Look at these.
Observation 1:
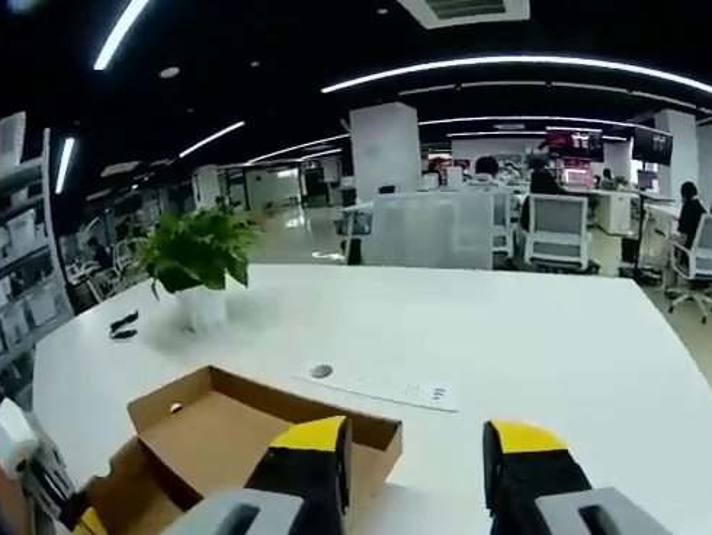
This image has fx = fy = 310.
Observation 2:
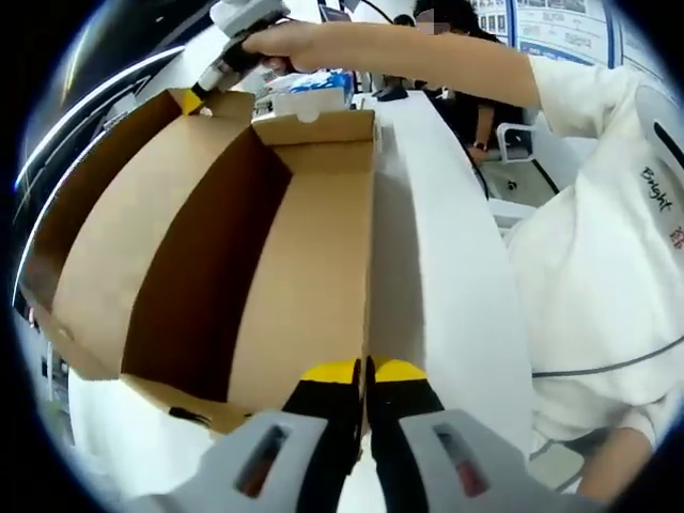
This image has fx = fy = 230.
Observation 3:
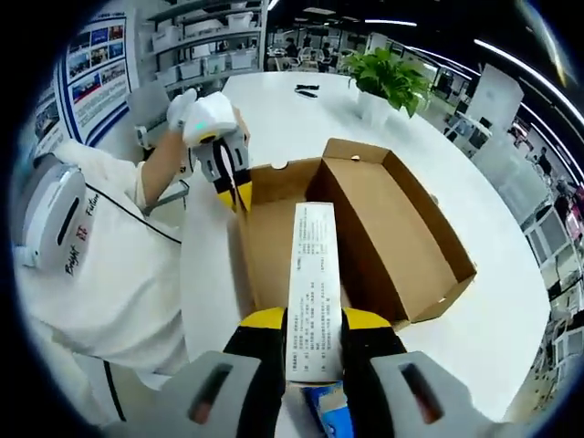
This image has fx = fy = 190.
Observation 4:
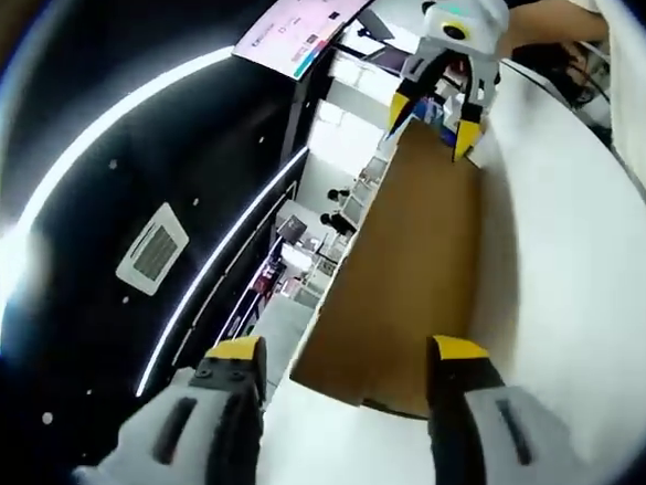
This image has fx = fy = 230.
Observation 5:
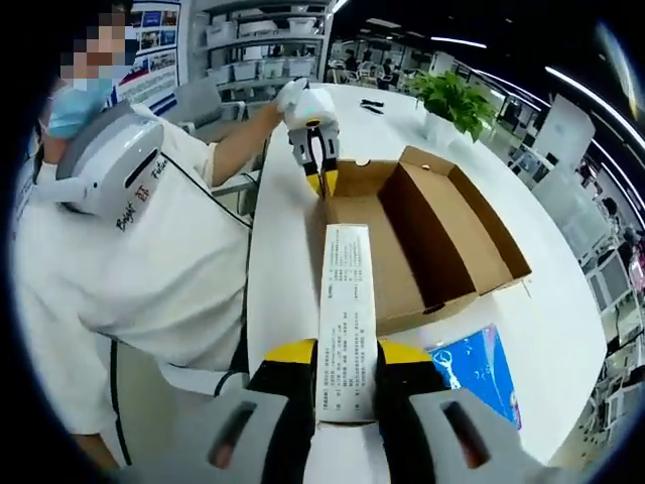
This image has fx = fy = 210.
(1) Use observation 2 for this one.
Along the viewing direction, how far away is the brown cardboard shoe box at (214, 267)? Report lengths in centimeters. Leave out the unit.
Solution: 17.9
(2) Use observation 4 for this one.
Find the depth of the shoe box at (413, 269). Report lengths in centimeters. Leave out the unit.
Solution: 15.6
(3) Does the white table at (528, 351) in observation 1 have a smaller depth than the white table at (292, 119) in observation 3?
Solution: Yes.
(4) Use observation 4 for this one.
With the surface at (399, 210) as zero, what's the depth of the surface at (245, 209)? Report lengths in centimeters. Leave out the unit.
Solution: 445.7
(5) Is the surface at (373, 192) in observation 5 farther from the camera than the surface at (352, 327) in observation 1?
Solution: No.
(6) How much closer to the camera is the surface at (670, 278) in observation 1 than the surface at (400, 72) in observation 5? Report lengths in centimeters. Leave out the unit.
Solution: 234.1
